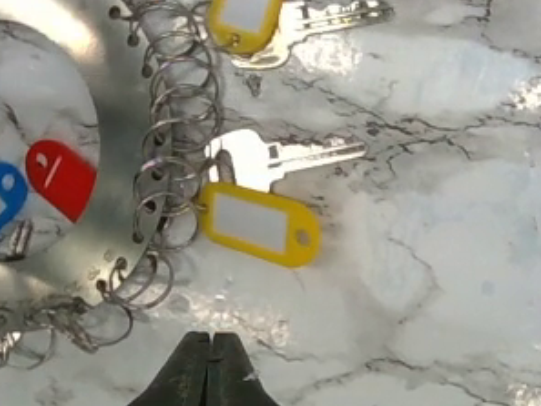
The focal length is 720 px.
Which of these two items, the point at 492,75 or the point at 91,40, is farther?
the point at 91,40

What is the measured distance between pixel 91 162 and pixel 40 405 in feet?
0.318

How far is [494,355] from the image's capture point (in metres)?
0.230

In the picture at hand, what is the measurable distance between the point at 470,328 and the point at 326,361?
49 mm

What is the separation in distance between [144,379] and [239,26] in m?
0.129

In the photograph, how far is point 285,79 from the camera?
0.776 feet

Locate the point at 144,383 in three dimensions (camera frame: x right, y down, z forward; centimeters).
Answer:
(-4.6, 6.7, 25.8)

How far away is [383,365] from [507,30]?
112mm

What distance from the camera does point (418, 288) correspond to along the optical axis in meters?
0.233

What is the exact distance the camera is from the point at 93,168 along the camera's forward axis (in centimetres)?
25.3

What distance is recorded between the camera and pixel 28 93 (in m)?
0.257

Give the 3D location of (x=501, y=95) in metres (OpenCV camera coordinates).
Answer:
(0.070, -0.032, 0.223)

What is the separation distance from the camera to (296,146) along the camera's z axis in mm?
237

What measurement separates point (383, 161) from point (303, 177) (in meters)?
0.026

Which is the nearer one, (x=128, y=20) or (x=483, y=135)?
(x=483, y=135)

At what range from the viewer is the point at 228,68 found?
9.45 inches

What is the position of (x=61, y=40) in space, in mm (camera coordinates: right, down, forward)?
(-74, -57, 252)

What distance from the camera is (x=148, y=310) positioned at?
25.4cm

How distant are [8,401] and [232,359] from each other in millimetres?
185

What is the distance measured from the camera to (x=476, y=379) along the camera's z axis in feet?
0.760

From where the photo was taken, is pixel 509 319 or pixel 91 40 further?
pixel 91 40
